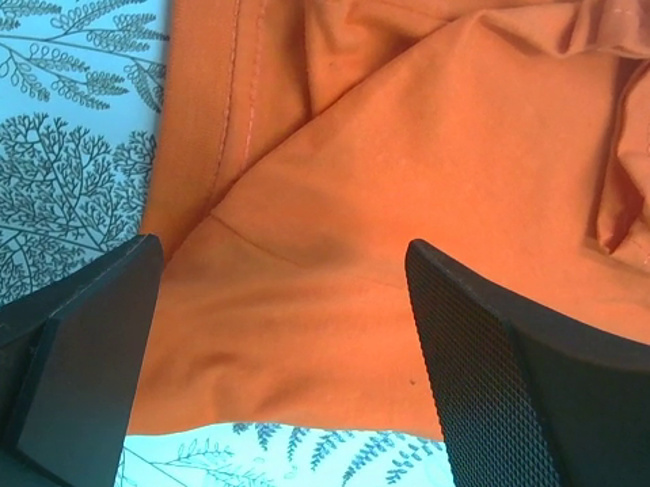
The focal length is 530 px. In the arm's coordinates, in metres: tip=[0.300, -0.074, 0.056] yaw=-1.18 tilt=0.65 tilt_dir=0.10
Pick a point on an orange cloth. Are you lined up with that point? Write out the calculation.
Orange cloth: pixel (459, 53)
Spot straight below the gripper: (259, 215)
Error right in the picture ≈ 0.062 m
Error up in the picture ≈ 0.054 m
Picture right, in the arm's axes = (cos(yaw), sin(yaw)) = (cos(-1.18), sin(-1.18)) = (0.381, -0.925)
Picture up, in the arm's axes = (-sin(yaw), cos(yaw)) = (0.925, 0.381)
Move = error right · picture right + error up · picture up = 0.062 · (0.381, -0.925) + 0.054 · (0.925, 0.381) = (0.074, -0.037) m
New position = tip + move = (0.300, -0.074) + (0.074, -0.037) = (0.374, -0.111) m
Length of the move = √(0.074² + (-0.037)²) = 0.083 m
Lined up (within 0.02 m)? 0.083 ≥ 0.02, so no
